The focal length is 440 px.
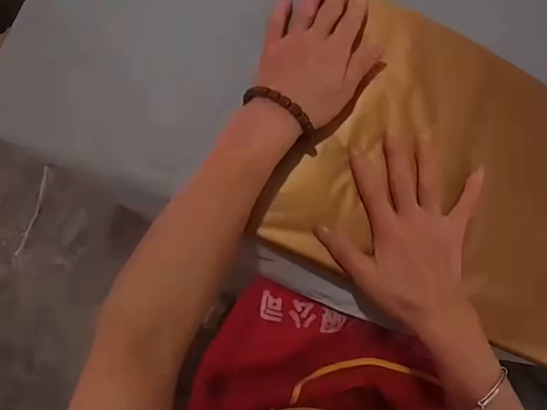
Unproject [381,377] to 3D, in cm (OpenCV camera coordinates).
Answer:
(11.5, 18.3, 42.7)

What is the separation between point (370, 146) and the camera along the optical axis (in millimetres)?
352

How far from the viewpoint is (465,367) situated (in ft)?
0.93

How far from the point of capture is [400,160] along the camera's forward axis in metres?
0.35

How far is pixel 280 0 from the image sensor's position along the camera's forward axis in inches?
14.21

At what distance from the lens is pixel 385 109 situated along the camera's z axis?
0.36 m

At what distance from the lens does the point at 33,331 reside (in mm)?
885

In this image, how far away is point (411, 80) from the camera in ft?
1.17

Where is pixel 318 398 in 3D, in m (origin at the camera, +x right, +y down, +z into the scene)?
(0.046, 0.200, 0.417)

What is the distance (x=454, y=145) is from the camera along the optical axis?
1.137ft

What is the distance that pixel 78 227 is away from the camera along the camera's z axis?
0.88 m
